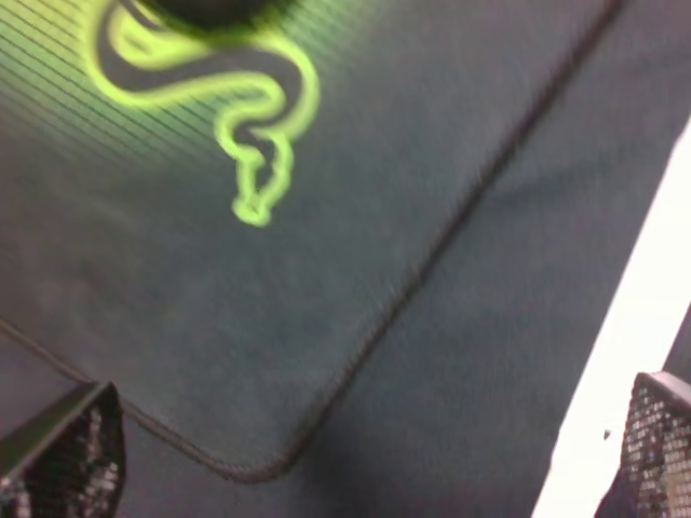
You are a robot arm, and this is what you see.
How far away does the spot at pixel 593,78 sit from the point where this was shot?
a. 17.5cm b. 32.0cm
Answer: a.
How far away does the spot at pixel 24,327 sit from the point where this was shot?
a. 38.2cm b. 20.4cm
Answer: b.
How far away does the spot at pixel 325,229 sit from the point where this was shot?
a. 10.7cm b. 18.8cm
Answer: b.
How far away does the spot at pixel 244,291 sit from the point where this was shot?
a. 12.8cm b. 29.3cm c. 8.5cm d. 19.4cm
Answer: d.
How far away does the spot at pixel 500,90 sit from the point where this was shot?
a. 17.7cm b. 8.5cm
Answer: a.
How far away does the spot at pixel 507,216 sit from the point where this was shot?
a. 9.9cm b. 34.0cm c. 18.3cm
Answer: c.
